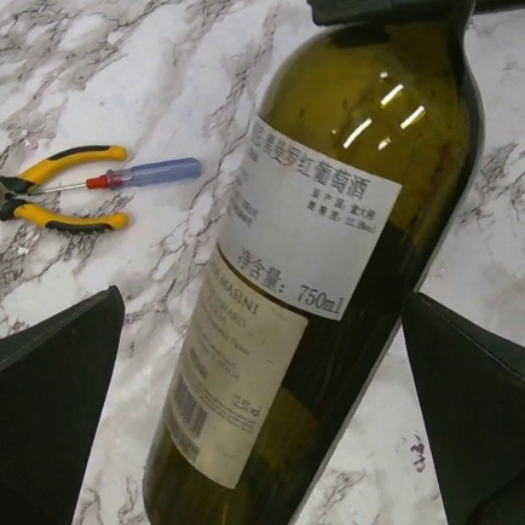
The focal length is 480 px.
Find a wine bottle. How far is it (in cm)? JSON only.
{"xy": [310, 298], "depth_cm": 14.3}
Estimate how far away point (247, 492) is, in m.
0.169
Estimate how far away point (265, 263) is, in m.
0.144
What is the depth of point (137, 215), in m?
0.366
